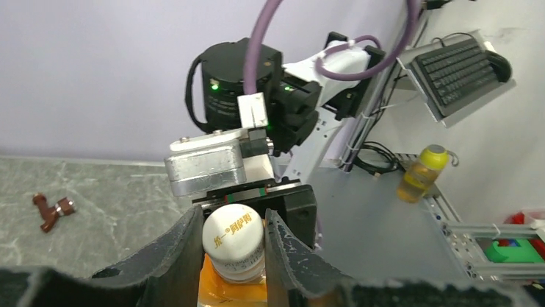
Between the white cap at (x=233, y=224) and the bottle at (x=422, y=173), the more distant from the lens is the bottle.
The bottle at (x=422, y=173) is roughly 7 centimeters across.
